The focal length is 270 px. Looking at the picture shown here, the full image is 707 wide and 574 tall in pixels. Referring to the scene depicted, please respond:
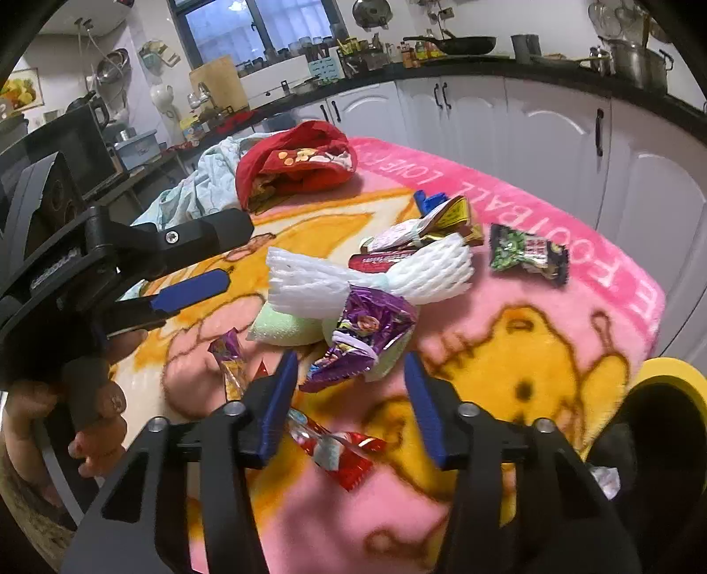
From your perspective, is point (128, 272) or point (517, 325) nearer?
point (128, 272)

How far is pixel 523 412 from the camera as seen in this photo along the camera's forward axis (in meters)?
0.128

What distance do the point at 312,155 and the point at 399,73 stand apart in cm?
126.2

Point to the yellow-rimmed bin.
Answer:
(663, 375)

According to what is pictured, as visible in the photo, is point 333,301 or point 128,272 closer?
point 128,272

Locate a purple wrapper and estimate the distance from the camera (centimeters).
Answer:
(367,336), 14.9 centimeters

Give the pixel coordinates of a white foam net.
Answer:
[367, 278]

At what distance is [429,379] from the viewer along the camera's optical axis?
9.5 centimetres

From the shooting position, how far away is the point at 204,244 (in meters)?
0.099

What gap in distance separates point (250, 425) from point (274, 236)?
0.321m

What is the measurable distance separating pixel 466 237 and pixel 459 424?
5.54 inches

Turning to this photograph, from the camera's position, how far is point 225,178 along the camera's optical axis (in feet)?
1.488

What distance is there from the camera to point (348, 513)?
115 millimetres

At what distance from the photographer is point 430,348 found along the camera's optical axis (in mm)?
182

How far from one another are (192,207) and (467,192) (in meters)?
0.467

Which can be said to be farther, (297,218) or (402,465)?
(297,218)

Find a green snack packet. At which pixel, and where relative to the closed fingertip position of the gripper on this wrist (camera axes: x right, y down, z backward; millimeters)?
(526, 254), offset (153, -68, -72)

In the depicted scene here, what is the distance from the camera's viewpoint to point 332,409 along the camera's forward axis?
16.9 cm

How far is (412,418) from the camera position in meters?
0.150

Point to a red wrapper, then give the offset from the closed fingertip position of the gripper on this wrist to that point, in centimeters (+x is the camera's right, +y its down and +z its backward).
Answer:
[340, 451], offset (-0.7, 5.3, -0.3)

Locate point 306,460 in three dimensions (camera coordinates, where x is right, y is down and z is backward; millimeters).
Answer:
(-28, 108, -146)

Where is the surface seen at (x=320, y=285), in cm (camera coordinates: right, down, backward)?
(-1.6, -0.2, -14.3)
